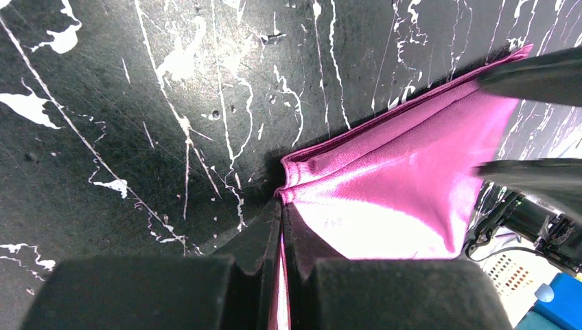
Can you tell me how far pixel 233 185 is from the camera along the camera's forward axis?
13.1 cm

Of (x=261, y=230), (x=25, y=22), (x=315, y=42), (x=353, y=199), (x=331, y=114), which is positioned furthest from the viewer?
(x=353, y=199)

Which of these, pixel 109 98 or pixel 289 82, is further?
pixel 289 82

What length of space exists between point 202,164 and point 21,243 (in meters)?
0.061

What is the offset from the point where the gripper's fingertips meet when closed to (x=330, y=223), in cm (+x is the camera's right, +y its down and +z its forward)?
(3.0, 1.7, 3.4)

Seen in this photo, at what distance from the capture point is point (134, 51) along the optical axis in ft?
0.277

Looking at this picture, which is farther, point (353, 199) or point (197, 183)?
point (353, 199)

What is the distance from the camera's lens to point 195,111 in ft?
0.342

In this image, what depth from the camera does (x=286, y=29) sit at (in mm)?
109

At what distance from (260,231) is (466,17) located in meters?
0.175

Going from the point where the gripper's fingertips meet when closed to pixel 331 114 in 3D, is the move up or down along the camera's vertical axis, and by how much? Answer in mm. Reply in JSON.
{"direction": "up", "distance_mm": 44}

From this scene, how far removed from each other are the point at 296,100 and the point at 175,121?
5.2 centimetres

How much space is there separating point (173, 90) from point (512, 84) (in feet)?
0.436

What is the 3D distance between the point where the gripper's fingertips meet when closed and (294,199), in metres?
0.007

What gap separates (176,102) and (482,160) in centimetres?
30.6

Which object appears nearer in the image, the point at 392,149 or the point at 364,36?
the point at 364,36

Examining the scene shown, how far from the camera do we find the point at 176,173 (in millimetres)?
112

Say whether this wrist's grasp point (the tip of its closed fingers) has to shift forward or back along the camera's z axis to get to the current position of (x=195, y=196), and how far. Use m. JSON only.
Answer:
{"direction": "back", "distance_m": 0.027}

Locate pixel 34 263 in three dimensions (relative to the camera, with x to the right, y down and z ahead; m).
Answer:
(-0.083, 0.032, 0.097)

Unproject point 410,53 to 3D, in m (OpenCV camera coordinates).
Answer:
(0.067, -0.061, 0.158)

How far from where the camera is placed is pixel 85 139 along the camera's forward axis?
88 millimetres

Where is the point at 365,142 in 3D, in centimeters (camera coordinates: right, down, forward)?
(4.5, -1.4, 16.6)

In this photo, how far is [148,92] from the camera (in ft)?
0.302

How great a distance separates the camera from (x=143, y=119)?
0.313ft

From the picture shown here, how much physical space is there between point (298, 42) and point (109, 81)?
0.223ft

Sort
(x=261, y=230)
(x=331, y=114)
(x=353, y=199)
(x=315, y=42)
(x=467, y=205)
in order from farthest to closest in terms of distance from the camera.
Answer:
1. (x=467, y=205)
2. (x=353, y=199)
3. (x=331, y=114)
4. (x=315, y=42)
5. (x=261, y=230)

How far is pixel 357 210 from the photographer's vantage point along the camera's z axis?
19.5cm
